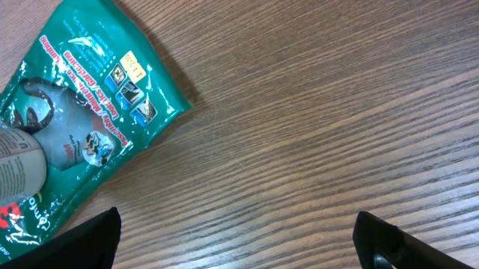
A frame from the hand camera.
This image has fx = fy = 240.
1. Which way should the yellow label near [132, 66] slide to reach the nearer side edge of the photo, left or right?
Left
2. If only the left half of the picture were kept, would the yellow label near [132, 66] be cropped out?
No
3. Should a stitched panorama frame go on the left or right edge to reveal more space on the side of the gripper opposite the green pouch near [92, 97]?
Right
